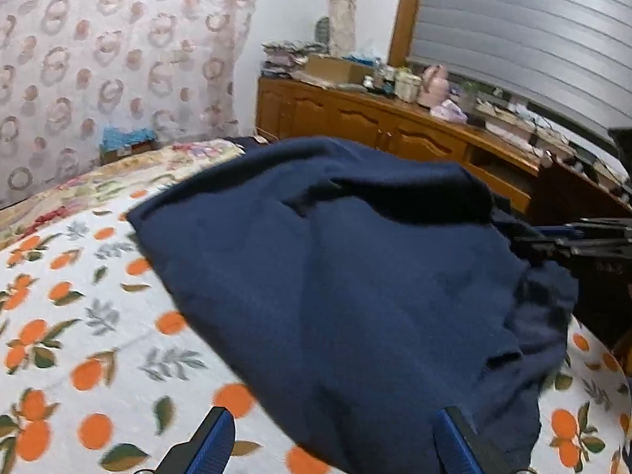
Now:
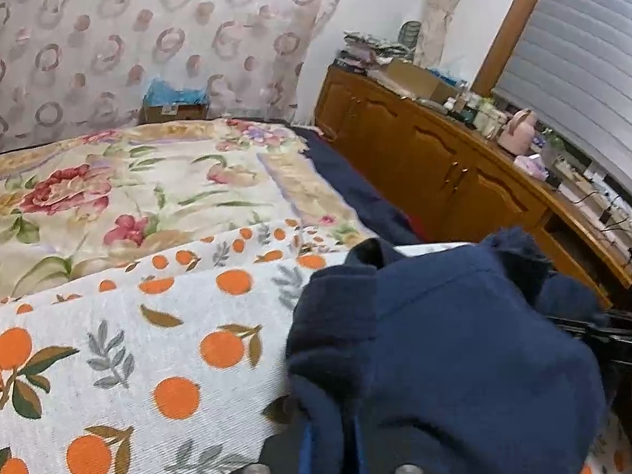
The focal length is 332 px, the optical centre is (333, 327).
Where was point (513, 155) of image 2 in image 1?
[429, 108]
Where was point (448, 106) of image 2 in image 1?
[367, 84]
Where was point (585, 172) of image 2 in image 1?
[508, 106]
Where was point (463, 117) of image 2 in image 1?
[384, 90]
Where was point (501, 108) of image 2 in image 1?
[418, 72]
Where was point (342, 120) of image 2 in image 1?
[278, 123]
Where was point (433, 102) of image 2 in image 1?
[352, 85]
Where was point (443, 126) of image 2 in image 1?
[363, 102]
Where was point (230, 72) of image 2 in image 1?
[170, 106]
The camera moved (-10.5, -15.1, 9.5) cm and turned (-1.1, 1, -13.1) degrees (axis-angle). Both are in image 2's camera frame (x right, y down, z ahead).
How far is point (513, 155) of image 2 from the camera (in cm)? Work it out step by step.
Match in image 1: (429, 108)
Lens distortion: too large to triangulate
Depth ≈ 107.7 cm
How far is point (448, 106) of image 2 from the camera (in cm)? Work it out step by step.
Match in image 1: (367, 84)
Lens distortion: too large to triangulate
Depth ≈ 118.7 cm
